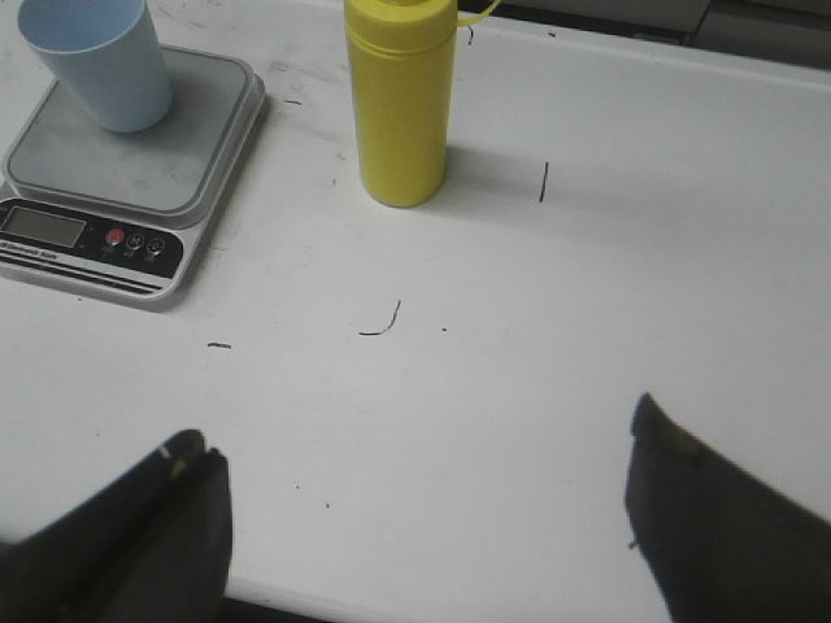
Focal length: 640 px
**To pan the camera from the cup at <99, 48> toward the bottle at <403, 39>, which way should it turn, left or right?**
right

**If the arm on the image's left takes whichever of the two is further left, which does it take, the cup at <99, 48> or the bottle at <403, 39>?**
the cup

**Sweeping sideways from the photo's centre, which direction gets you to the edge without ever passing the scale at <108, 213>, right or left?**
right

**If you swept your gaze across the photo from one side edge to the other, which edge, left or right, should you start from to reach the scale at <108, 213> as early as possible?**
left

